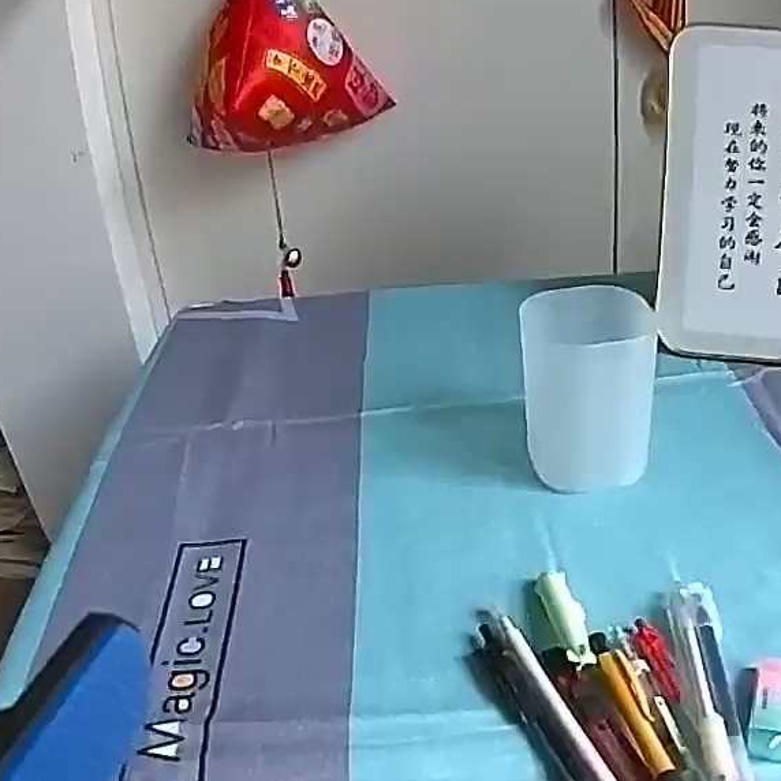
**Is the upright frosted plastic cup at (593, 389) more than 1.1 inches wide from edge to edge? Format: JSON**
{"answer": true}

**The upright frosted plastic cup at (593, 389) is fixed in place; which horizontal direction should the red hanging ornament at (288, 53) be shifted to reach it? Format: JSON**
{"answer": "right"}

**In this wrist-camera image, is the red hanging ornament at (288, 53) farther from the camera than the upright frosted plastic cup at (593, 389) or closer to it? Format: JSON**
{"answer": "farther"}

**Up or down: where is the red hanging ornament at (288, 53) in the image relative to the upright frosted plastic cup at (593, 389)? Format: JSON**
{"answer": "up"}

